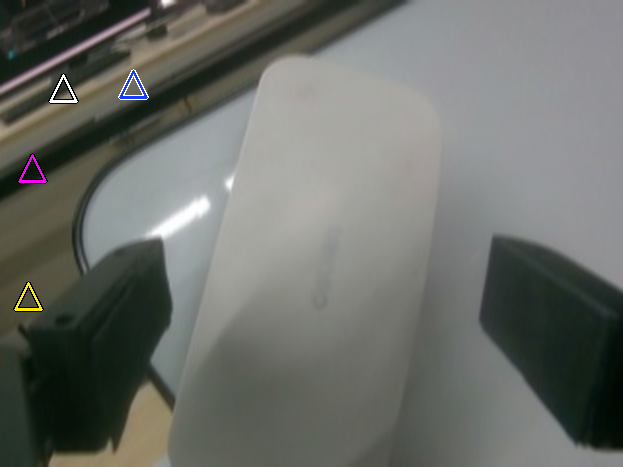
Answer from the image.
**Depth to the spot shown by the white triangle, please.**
118.0cm.

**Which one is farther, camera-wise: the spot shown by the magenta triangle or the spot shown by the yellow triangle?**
The spot shown by the yellow triangle.

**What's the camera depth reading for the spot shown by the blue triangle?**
111.1cm.

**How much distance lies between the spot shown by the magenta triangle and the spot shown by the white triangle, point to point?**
51.9cm.

